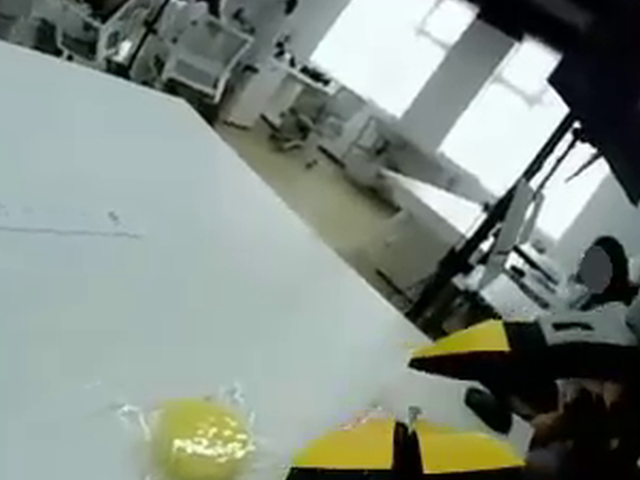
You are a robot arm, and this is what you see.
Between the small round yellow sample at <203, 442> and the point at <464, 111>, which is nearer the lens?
small round yellow sample at <203, 442>
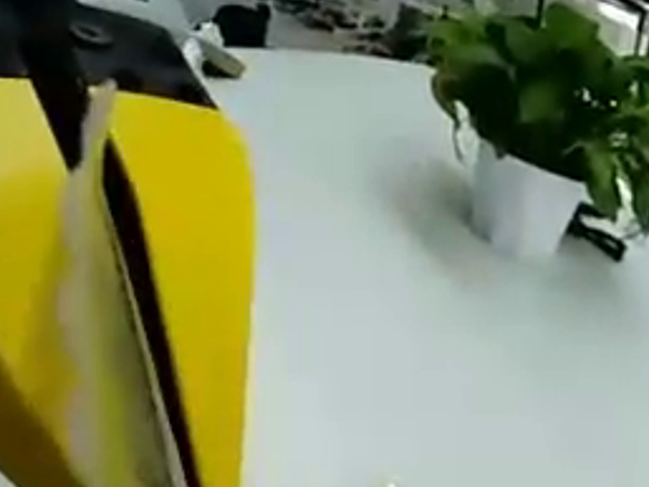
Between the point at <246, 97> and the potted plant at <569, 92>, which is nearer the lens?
potted plant at <569, 92>
